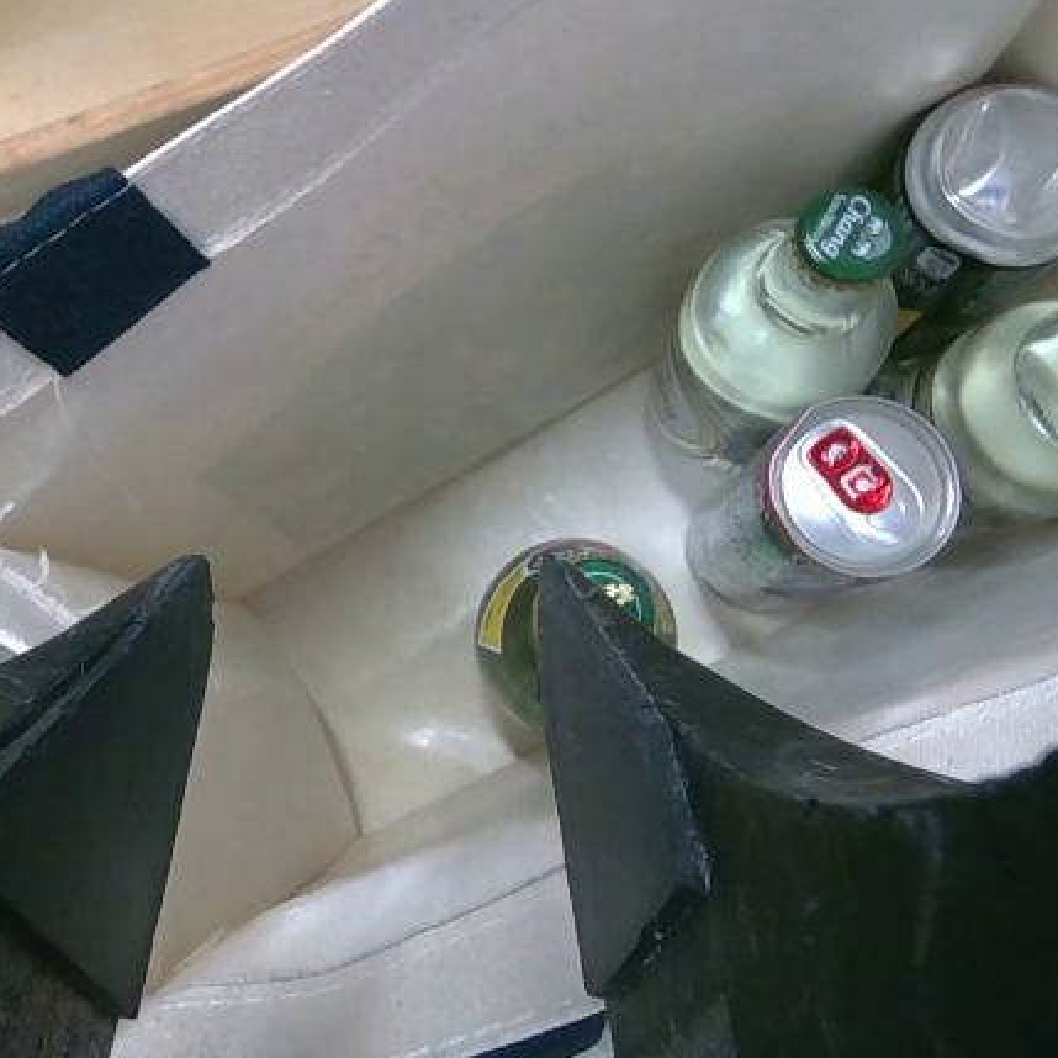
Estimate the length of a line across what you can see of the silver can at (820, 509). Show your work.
Physical size: about 4.9 cm
Edges: (797, 419), (842, 589)
Size in the image = sqrt((842 - 797)^2 + (589 - 419)^2) = 176 px
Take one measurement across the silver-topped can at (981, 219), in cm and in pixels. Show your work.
Physical size: about 5.3 cm
Edges: (916, 133), (1030, 282)
Size in the image = sqrt((1030 - 916)^2 + (282 - 133)^2) = 188 px
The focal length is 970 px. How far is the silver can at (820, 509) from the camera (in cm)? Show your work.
Distance from the camera = focal length * physical size / size in the image = 970 * 4.9 / 176 = 27.0 cm
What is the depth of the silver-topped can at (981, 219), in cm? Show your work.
Distance from the camera = focal length * physical size / size in the image = 970 * 5.3 / 188 = 27.3 cm
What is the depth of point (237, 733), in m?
0.300
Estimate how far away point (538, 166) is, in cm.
23.4
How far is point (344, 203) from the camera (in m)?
0.204
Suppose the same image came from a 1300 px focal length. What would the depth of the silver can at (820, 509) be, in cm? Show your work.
Distance from the camera = focal length * physical size / size in the image = 1300 * 4.9 / 176 = 36.2 cm
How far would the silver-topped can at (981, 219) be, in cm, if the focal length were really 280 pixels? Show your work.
Distance from the camera = focal length * physical size / size in the image = 280 * 5.3 / 188 = 7.9 cm
